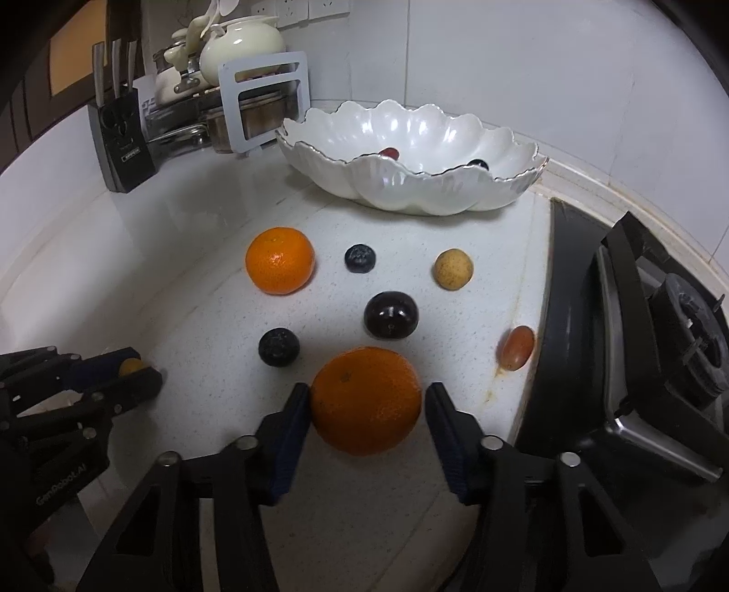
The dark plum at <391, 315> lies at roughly 14.4 cm from the camera.
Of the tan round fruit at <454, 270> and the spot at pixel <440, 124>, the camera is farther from the spot at pixel <440, 124>.
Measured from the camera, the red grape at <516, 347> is 13.9 cm away.
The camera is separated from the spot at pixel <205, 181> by 32.3 cm.
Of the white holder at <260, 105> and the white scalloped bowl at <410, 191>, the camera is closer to the white scalloped bowl.
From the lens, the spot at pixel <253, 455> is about 6.9 cm away.
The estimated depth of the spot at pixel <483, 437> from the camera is 7.7 cm.
